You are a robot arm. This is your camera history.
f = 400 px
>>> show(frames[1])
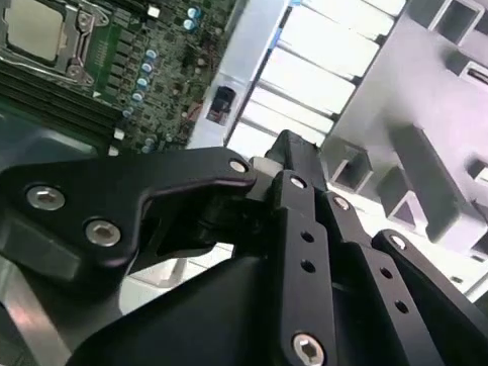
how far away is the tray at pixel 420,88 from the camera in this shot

Relative to the camera, the tray at pixel 420,88 sits at a depth of 34.3 cm.

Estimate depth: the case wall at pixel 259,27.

The camera depth at the case wall at pixel 259,27 is 17.2 cm.

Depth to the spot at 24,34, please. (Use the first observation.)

The picture puts the spot at 24,34 at a depth of 32.9 cm.

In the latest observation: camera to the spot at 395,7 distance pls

The spot at 395,7 sits 31.5 cm from the camera.

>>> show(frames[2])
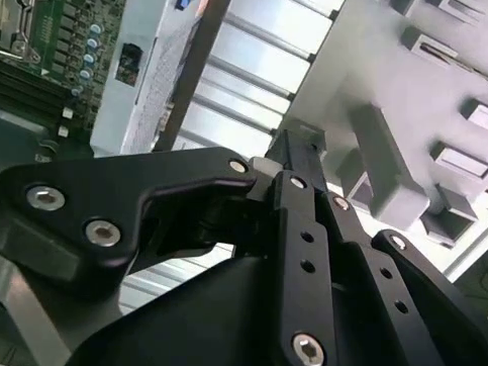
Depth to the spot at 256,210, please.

The distance between the lens and the spot at 256,210 is 11.6 cm.

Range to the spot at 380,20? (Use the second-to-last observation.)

Along the camera's viewing axis, the spot at 380,20 is 32.1 cm out.

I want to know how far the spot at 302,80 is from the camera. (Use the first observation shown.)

The spot at 302,80 appears at a camera distance of 35.5 cm.

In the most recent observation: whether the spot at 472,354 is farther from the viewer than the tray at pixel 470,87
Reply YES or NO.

NO

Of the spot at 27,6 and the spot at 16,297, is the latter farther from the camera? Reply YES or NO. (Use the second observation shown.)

NO

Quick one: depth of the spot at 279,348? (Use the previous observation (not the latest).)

The distance between the lens and the spot at 279,348 is 6.3 cm.

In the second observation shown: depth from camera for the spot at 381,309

Looking through the camera, the spot at 381,309 is about 8.1 cm away.

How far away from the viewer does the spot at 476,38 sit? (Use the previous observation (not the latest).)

The distance from the camera to the spot at 476,38 is 31.5 cm.

